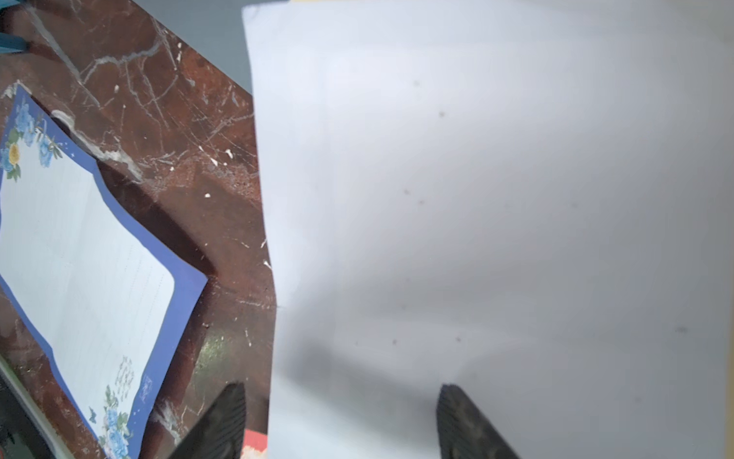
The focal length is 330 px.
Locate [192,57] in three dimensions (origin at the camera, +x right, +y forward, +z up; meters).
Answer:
(-0.091, 0.160, 0.084)

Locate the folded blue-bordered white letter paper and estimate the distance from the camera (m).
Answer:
[84, 263], 0.211 m

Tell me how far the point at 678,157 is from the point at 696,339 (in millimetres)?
44

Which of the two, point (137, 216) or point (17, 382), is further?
point (17, 382)

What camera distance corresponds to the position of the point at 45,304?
0.243m

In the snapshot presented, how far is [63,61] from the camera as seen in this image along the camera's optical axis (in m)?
0.207

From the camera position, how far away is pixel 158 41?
0.553ft

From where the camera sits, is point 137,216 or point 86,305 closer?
point 137,216

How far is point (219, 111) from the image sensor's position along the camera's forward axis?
15.7cm

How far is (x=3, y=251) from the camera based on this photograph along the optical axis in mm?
262

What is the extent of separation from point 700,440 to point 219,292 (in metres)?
0.182

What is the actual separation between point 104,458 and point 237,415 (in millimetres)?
240

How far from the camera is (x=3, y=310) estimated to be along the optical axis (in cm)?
28.1

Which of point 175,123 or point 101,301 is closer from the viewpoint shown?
point 175,123

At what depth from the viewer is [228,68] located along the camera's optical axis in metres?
0.150

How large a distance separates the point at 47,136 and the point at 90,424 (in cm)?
19.6

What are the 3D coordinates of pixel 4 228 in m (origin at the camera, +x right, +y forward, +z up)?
(-0.310, 0.254, 0.001)

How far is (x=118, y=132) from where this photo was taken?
0.622 feet
